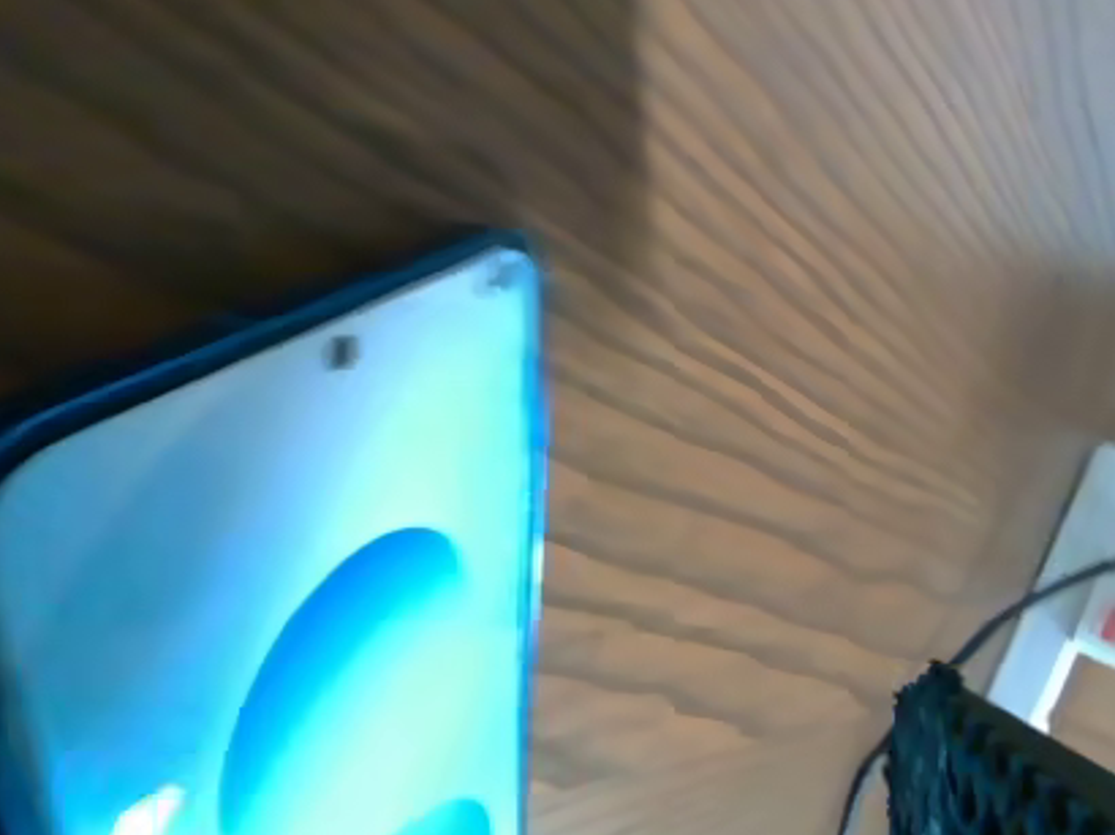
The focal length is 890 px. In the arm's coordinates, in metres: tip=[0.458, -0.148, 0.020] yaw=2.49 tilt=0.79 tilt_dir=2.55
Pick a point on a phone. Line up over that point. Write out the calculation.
Phone: pixel (224, 531)
Spot straight below the gripper: (389, 647)
Offset right in the image ≈ -0.018 m
Offset up in the image ≈ 0.024 m
Image right, in the arm's axes = (cos(yaw), sin(yaw)) = (cos(2.49), sin(2.49)) = (-0.795, 0.606)
Image up, in the arm's axes = (-sin(yaw), cos(yaw)) = (-0.606, -0.795)
Move = offset right × image right + offset up × image up = -0.018 × (-0.795, 0.606) + 0.024 × (-0.606, -0.795) = (0.000, -0.030) m
Goal = tip + move = (0.458, -0.148) + (0.000, -0.030) = (0.458, -0.178) m
Distance to move = √(0.000² + (-0.030)²) = 0.030 m
Lined up before moving (within 0.02 m)? 0.030 ≥ 0.02, so no
